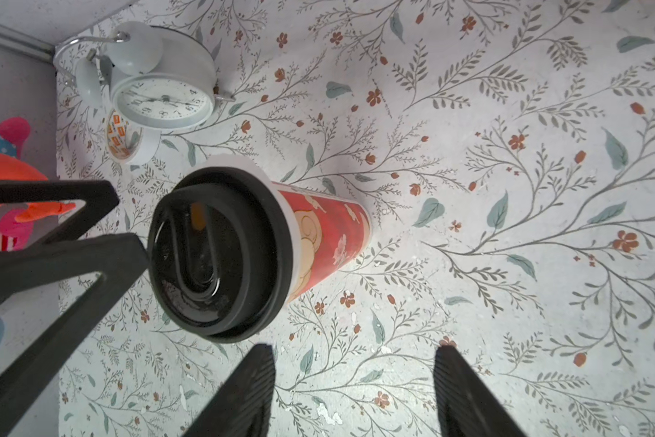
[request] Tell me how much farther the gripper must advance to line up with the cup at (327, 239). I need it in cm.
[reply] 10.9 centimeters.
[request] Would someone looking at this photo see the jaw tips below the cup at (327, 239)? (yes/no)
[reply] Yes.
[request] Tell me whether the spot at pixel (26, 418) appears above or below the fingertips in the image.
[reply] Below.
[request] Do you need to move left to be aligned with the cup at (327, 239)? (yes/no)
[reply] yes
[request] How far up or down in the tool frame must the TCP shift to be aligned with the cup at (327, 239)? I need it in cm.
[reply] 3.3 centimeters down.
